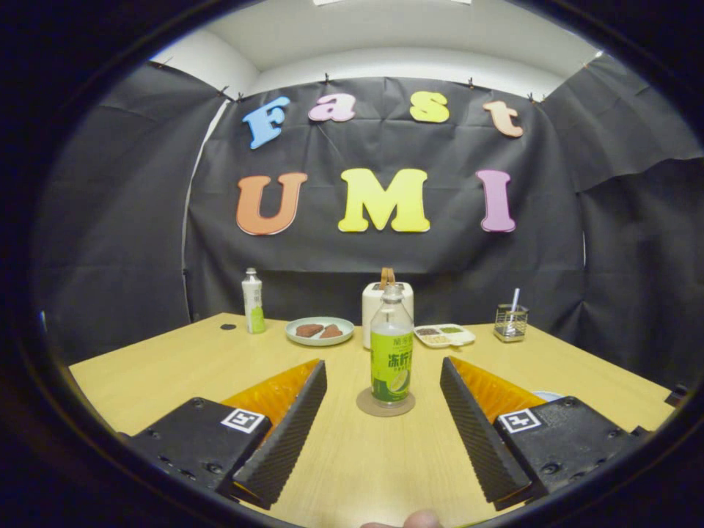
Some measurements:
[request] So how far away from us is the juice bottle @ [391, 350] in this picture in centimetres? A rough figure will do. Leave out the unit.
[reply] 28
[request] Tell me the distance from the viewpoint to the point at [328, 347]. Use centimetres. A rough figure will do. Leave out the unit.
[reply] 55
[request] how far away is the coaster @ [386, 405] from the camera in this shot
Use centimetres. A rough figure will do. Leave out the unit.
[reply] 29
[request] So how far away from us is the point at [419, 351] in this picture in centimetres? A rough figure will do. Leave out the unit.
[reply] 50
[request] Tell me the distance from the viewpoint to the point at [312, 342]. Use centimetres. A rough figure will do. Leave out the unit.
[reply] 55
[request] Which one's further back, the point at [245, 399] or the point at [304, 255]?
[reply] point at [304, 255]
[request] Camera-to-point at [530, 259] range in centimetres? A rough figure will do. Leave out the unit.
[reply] 75
